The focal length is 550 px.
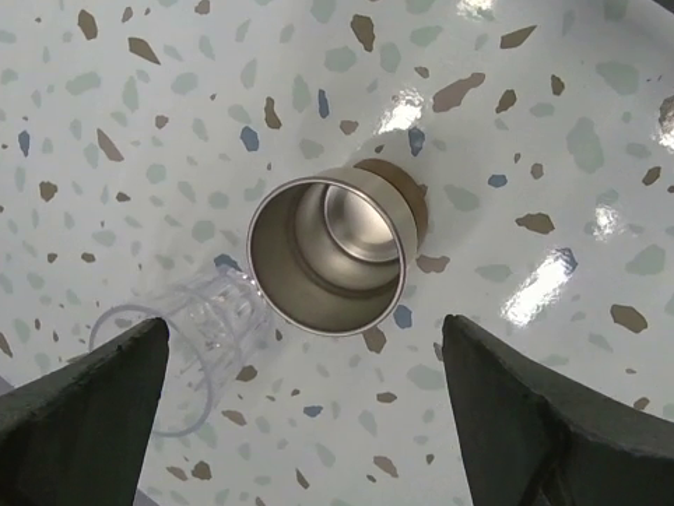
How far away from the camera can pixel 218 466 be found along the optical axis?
44.2cm

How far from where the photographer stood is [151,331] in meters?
0.134

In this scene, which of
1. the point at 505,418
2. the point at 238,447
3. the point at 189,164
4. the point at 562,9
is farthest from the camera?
the point at 238,447

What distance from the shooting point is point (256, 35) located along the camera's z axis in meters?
0.311

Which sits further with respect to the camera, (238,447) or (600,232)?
(238,447)

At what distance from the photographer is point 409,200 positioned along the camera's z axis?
0.949ft

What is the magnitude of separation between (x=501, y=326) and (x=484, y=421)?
0.719ft

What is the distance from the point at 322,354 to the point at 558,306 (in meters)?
0.154

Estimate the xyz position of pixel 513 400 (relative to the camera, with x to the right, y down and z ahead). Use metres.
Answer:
(0.030, 0.025, 0.093)

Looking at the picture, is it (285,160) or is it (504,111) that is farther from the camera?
(285,160)

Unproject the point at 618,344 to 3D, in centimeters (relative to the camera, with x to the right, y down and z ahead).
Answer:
(15.5, 5.0, 29.9)

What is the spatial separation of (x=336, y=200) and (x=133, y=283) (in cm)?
18.0

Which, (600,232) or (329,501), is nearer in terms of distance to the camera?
(600,232)

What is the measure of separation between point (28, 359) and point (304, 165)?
1.089 feet

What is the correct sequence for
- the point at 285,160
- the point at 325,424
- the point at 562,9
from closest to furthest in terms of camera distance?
the point at 562,9 → the point at 285,160 → the point at 325,424

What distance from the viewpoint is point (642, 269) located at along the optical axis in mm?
282

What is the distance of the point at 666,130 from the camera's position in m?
0.257

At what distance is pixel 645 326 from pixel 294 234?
195 mm

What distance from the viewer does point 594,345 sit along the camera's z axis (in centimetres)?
30.4

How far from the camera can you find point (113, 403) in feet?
0.362

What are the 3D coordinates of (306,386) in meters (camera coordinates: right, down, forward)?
(-0.021, 0.093, 0.383)

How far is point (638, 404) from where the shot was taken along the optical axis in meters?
0.307

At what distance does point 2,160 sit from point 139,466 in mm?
378
